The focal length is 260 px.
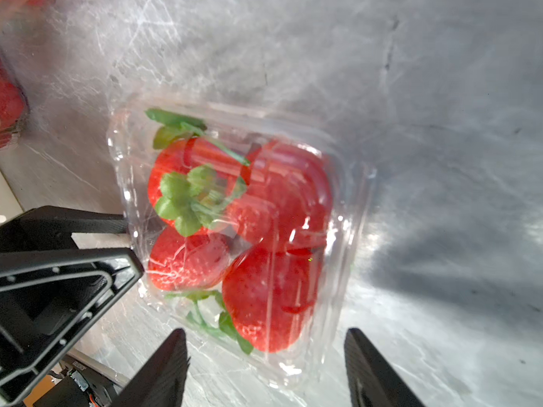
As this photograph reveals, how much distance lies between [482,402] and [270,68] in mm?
148

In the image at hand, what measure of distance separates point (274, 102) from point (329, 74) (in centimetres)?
2.4

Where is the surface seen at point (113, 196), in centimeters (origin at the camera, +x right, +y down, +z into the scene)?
(-12.0, -0.6, 19.5)

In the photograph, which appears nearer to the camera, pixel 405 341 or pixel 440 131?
pixel 440 131

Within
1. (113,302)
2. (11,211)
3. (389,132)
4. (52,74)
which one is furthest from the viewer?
(11,211)

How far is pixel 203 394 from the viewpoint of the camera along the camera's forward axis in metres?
0.233

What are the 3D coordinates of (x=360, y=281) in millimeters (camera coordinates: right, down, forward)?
(38, 31, 114)

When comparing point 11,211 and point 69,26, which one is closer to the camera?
point 69,26

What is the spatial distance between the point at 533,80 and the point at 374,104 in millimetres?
39

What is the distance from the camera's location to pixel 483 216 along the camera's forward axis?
8.4cm

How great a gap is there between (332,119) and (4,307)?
0.168 meters

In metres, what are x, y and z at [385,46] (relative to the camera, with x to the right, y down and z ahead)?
(0.036, -0.046, 0.080)

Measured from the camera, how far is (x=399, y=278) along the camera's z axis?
10.5 cm

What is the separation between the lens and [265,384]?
179 millimetres

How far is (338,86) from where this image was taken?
3.59 inches

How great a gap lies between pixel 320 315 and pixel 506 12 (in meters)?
0.122

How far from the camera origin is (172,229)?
0.112 metres

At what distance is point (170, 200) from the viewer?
10.5 cm

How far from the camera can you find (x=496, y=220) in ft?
0.270

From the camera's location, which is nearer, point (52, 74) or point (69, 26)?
point (69, 26)

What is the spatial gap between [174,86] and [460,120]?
12.1 cm

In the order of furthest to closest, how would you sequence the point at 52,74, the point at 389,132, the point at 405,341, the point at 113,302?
1. the point at 52,74
2. the point at 113,302
3. the point at 405,341
4. the point at 389,132

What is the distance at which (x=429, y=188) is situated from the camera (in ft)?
0.290
